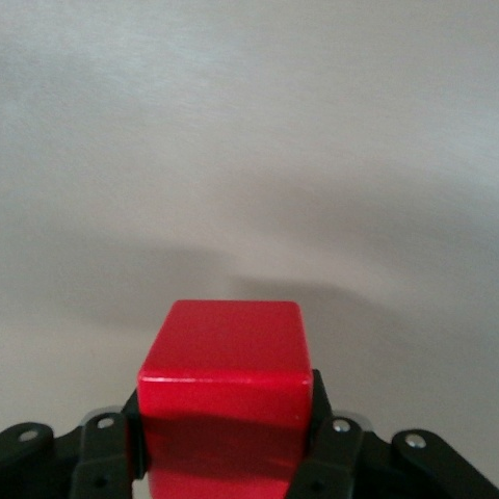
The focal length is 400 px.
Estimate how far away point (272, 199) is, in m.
0.204
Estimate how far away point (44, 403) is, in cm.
25.3
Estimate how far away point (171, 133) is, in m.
0.199
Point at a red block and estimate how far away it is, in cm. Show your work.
Position in the image: (227, 379)
Edge pixels: (138, 399), (311, 399)
Apparent size = 311 - 138 = 173 px
True size: about 4.9 cm
Distance = focal length * true size / apparent size = 400 * 4.9 / 173 = 11.3 cm
